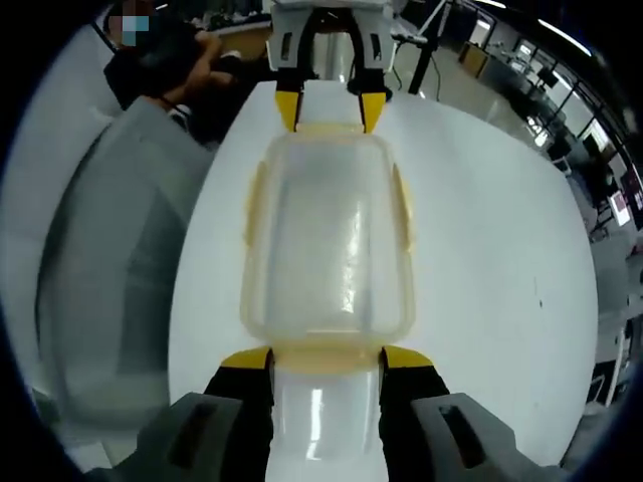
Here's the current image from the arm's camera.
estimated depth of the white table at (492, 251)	0.255 metres
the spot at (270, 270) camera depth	0.223 metres
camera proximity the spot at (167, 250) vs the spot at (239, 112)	The spot at (167, 250)
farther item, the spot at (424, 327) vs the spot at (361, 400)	The spot at (424, 327)
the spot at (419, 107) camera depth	0.371 metres
